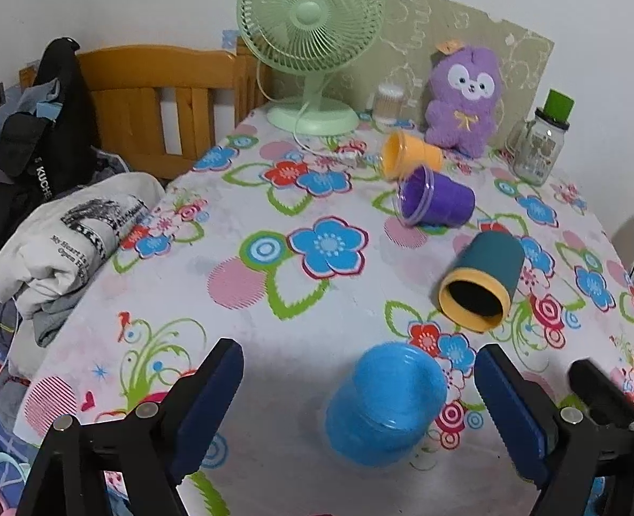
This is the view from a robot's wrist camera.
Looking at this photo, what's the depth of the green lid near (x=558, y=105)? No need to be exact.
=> 16 inches
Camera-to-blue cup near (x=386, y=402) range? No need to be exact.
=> 6 inches
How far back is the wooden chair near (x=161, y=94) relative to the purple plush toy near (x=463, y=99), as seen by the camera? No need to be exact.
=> 8 inches
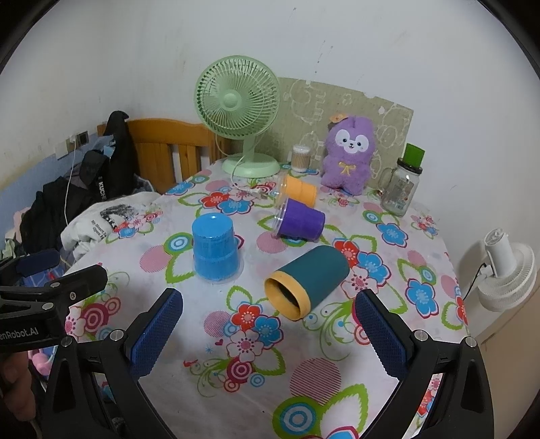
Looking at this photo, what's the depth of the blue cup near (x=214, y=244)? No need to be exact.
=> 10 inches
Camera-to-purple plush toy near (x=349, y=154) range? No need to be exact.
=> 19 inches
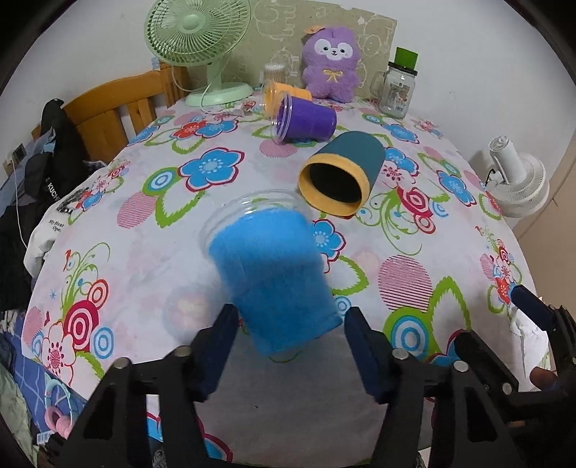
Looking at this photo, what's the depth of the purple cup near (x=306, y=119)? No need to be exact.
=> 10 inches
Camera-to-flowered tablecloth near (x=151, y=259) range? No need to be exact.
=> 7 inches
